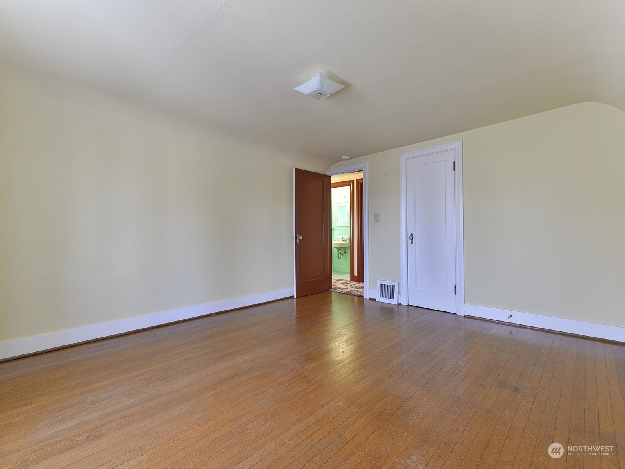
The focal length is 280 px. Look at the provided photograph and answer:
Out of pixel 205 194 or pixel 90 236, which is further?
pixel 205 194

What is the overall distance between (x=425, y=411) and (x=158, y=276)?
322cm

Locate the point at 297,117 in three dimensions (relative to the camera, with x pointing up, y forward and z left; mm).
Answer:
(1439, 3385, 189)

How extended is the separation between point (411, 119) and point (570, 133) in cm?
172

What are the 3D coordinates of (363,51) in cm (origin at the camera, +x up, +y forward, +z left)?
(143, 216, -40)

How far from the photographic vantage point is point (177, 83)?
2.62 metres

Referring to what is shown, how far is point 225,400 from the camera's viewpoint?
6.35ft

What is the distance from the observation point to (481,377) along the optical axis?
7.25 feet

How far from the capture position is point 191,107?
3131 mm

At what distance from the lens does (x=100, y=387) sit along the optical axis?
2111 mm

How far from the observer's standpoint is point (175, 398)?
1.96 m

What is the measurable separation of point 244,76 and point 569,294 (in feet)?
13.5

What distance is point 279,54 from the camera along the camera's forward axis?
2.19m

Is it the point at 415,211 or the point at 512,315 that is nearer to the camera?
the point at 512,315

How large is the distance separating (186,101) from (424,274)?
3.93 meters

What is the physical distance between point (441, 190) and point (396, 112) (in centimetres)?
147

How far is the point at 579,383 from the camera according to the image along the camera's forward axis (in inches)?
83.0

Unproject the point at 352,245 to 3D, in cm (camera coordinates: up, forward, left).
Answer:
(-26, 663, -96)

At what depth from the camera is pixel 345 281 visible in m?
6.78

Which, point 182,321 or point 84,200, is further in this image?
point 182,321

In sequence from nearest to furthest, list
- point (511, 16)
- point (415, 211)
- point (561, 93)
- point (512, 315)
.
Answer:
1. point (511, 16)
2. point (561, 93)
3. point (512, 315)
4. point (415, 211)

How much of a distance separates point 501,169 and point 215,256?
406cm

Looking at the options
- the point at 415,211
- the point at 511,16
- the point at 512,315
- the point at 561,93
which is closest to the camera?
the point at 511,16
